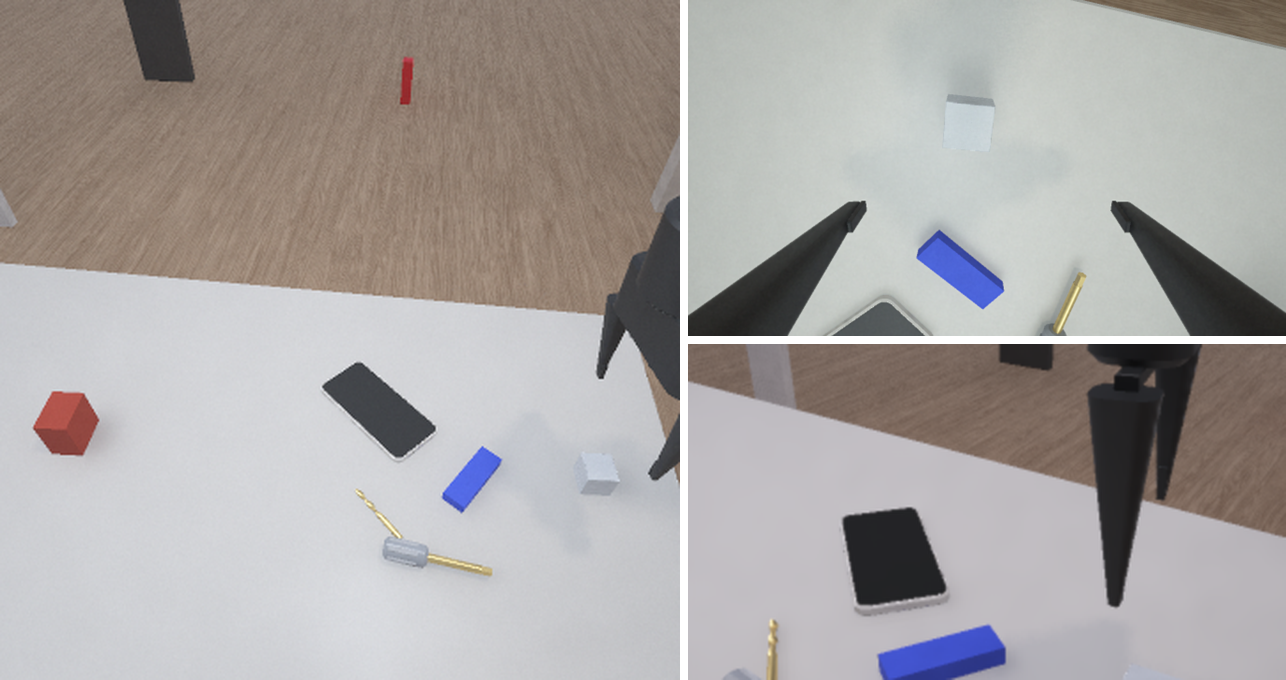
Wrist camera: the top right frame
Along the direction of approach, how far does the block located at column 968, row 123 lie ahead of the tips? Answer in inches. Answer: 3.7 in
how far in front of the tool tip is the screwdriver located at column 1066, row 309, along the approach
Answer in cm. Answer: 10.9 cm
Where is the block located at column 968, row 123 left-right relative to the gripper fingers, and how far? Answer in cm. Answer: 1.3 cm left
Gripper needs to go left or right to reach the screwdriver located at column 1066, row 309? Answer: right
